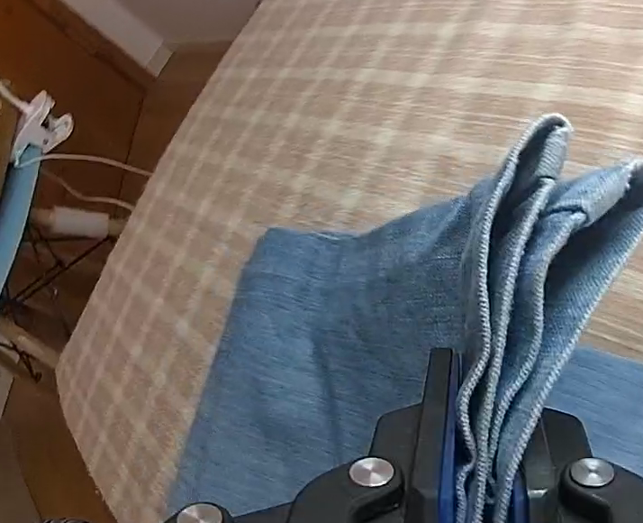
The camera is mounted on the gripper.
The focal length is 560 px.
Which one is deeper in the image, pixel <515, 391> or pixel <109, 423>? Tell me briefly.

It's pixel <109, 423>.

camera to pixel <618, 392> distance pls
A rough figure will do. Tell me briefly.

Somewhere near 17 cm.

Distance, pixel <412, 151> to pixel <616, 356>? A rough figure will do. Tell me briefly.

16 cm

